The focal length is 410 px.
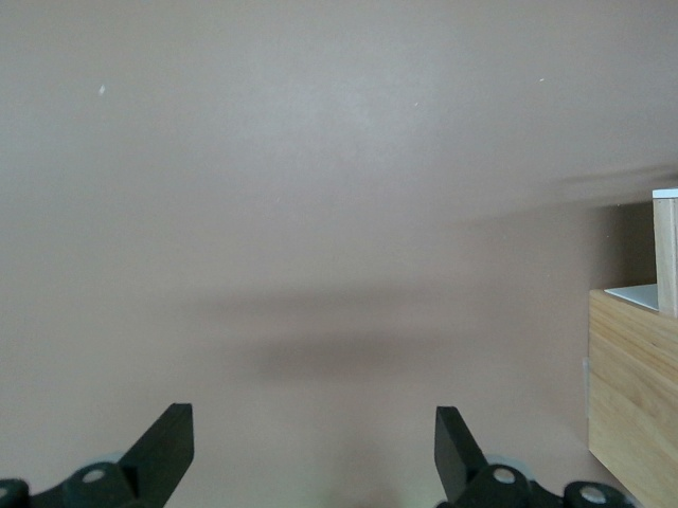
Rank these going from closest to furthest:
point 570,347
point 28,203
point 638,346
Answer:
point 638,346, point 28,203, point 570,347

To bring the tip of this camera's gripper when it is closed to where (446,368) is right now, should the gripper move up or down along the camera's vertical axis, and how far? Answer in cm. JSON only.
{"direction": "down", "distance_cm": 10.0}

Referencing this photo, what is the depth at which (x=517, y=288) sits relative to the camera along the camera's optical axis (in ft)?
1.908

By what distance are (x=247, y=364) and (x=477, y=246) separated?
14.49 inches

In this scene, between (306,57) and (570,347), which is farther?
(570,347)

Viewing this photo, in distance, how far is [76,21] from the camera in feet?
1.670

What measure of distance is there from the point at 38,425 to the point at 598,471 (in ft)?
2.808

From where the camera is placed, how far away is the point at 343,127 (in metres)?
0.538

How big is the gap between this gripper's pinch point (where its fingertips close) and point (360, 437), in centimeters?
50.1

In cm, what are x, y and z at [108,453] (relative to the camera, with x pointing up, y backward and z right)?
(-29.5, -61.5, -35.3)

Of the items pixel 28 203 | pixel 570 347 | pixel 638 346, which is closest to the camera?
pixel 638 346

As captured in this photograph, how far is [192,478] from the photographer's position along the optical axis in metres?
0.625

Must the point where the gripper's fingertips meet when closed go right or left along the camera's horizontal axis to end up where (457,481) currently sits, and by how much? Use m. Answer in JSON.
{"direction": "right", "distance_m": 0.045}

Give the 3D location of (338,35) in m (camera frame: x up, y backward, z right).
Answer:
(0.284, -0.518, -0.005)

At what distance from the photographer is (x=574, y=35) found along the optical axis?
523 millimetres

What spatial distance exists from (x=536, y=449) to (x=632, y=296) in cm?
27.3

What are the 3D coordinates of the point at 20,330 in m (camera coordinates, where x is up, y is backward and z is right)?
(-0.103, -0.579, -0.458)

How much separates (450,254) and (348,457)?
0.345 metres

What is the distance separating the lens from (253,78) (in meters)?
0.525

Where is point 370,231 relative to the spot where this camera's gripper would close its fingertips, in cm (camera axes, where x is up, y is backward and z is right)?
(10.0, -39.9, 4.9)

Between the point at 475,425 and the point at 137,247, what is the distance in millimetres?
556

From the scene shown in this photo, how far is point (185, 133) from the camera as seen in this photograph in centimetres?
53.6

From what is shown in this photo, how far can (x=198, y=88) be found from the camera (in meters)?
0.526

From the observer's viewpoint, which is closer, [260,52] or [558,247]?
[260,52]

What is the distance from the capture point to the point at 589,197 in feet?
1.837

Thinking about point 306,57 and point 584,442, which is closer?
point 306,57

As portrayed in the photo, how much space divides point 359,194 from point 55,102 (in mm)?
411
